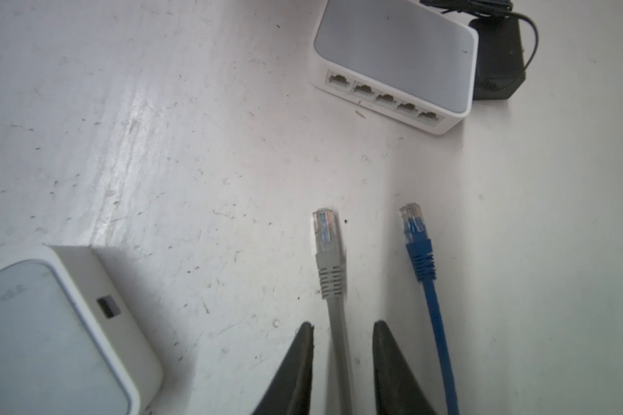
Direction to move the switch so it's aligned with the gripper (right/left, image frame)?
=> Left
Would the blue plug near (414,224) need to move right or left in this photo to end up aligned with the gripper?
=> Left
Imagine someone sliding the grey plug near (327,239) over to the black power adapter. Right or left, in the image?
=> Right
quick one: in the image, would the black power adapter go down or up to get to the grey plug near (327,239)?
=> Down
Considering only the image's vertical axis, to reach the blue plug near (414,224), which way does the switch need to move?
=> Down
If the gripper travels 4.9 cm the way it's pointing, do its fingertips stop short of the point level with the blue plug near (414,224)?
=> Yes
